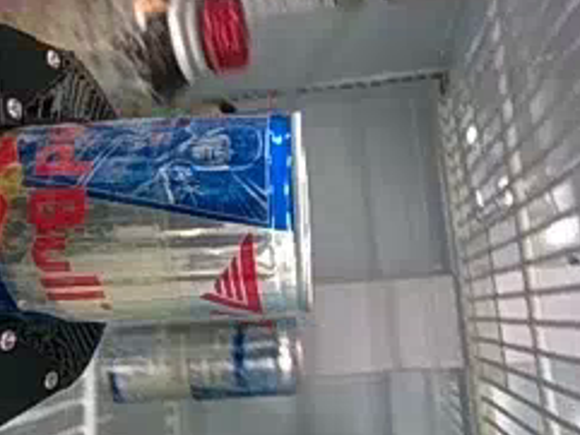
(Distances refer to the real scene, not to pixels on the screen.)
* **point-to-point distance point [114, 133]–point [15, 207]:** 0.028 m.
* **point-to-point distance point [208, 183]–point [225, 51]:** 0.149 m.
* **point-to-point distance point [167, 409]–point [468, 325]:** 0.285 m.
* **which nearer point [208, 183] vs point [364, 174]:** Point [208, 183].
